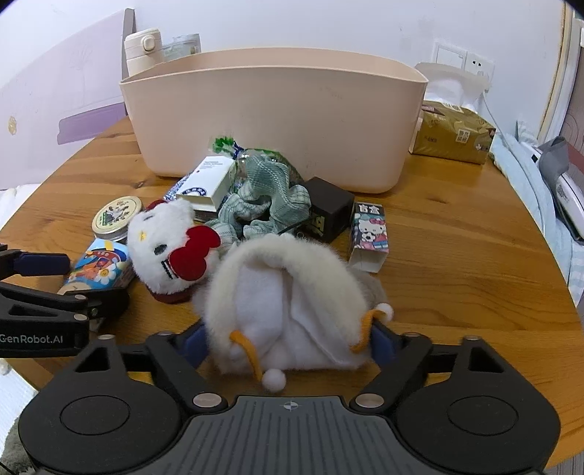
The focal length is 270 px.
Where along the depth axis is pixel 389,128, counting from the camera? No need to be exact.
19cm.
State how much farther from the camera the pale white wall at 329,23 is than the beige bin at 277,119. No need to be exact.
29cm.
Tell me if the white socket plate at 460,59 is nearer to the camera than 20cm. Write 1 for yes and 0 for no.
0
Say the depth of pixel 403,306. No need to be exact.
17cm.
